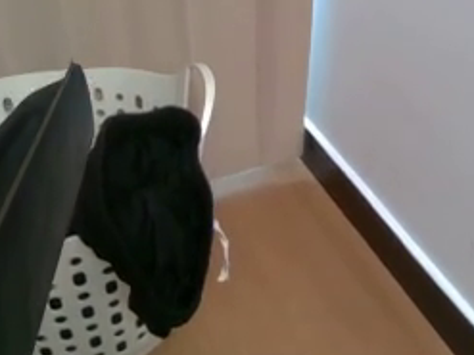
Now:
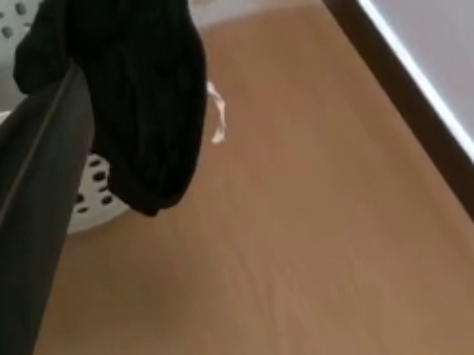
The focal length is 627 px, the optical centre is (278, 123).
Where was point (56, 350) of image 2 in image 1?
out of view
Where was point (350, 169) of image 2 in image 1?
[344, 321]
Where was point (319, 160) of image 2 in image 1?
[315, 313]
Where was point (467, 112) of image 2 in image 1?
[443, 259]
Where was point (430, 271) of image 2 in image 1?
out of view
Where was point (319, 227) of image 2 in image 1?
out of view
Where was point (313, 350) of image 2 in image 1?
out of view
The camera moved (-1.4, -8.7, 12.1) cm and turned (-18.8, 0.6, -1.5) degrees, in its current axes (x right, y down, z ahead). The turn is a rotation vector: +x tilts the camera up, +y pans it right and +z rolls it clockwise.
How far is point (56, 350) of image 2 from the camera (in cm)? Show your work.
Match in image 1: out of view, so can't triangulate
Estimated depth ~ 75.0 cm
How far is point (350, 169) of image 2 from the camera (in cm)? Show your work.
Match in image 1: (344, 321)
Lens distortion: small
Without the rotation = (344, 321) rotated by (18.8, -0.6, 1.5) degrees = (332, 110)
Parallax in y = 110 - 169 = -59 px
Pixels from centre = 110 - 123 = -13 px
Depth = (focal length * move down - pixels from centre * move ahead) / parallax = (627 * (-8.7) - (-13) * 12.1) / (-59) = (-5454.9 - (-157.3)) / (-59) = -5297.6 / (-59) = 89.8 cm
